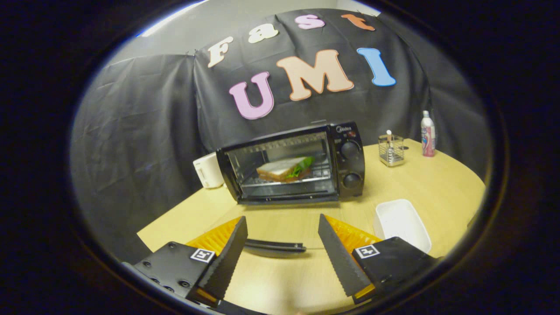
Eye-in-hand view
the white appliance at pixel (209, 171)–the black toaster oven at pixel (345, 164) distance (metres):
0.56
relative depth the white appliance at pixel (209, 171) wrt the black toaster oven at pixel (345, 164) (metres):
0.32
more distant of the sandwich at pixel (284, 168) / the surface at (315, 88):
surface at (315, 88)
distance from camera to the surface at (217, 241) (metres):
0.09
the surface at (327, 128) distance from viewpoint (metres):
0.26
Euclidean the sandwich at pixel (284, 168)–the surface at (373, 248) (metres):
0.28
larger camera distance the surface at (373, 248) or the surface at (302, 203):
surface at (302, 203)
